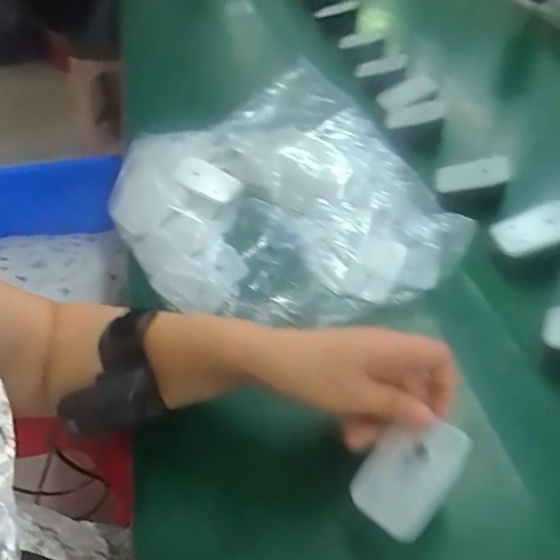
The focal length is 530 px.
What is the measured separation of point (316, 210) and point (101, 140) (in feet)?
4.316

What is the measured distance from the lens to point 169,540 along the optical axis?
0.327 m

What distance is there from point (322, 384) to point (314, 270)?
7.07 inches

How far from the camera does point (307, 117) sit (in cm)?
55.7

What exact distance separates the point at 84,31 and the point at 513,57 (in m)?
1.054

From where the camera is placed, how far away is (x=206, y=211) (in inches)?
20.17

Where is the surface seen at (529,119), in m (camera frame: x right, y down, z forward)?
(0.421, -0.271, 0.891)

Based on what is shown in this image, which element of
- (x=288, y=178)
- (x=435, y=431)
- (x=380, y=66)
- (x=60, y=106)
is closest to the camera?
(x=435, y=431)

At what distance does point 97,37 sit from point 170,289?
1.135 metres

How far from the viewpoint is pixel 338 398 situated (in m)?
0.301

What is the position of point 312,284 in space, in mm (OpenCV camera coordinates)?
(28, 4, 457)

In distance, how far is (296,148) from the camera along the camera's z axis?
548 millimetres

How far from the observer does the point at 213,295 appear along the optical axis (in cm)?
44.2

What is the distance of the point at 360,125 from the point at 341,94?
0.145 ft

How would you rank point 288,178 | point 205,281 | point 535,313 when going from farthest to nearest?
point 288,178 → point 205,281 → point 535,313

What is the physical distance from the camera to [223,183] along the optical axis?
0.528 meters

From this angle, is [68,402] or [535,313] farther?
[535,313]

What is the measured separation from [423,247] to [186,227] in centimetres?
20.1

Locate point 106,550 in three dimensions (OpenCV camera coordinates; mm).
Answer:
(-137, 213, 416)

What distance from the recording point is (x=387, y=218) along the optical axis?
0.483 meters

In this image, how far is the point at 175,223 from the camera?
0.458m

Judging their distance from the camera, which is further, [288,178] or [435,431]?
[288,178]

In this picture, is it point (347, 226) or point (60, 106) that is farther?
point (60, 106)
